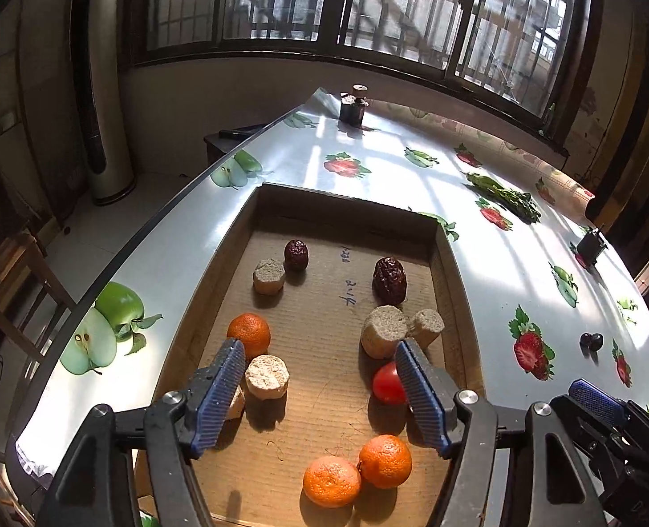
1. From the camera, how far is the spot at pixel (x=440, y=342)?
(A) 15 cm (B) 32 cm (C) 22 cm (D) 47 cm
C
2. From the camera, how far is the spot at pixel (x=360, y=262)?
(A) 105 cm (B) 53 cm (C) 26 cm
C
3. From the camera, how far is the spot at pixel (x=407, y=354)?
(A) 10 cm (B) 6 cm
A
